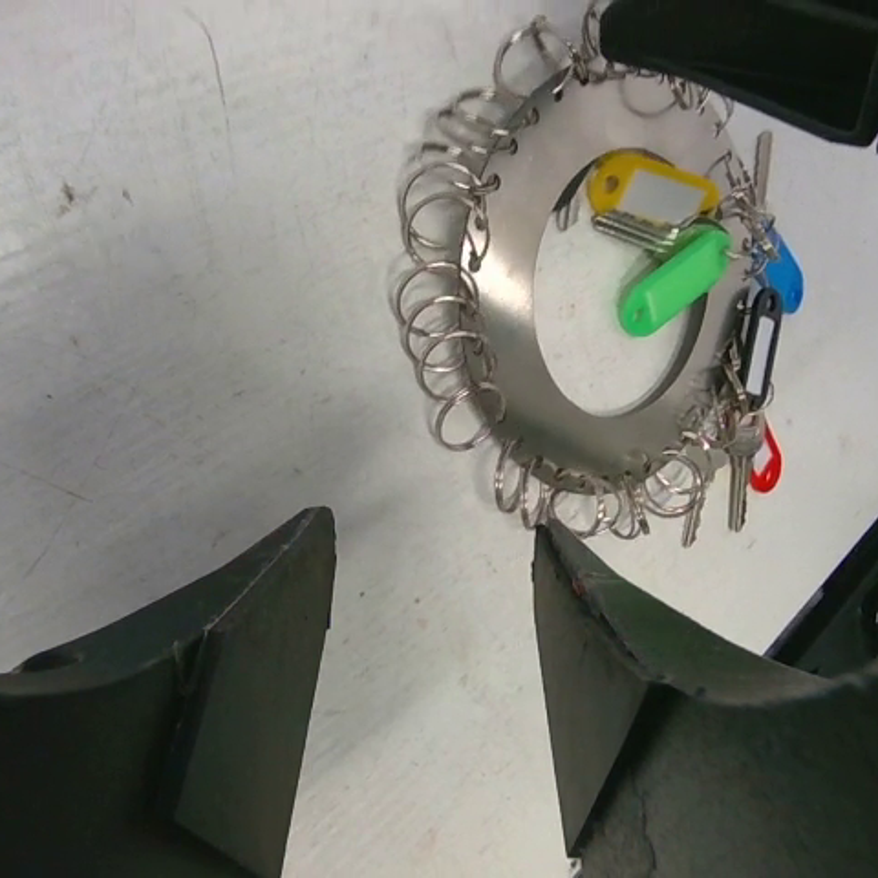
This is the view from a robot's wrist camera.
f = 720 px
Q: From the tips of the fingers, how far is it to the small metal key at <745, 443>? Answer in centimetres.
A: 19.2 centimeters
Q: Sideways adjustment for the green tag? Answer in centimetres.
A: right 7.6 centimeters
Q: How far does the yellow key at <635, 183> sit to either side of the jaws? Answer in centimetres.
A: right 6.4 centimeters
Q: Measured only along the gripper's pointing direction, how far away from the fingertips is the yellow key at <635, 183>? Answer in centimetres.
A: 14.3 centimeters
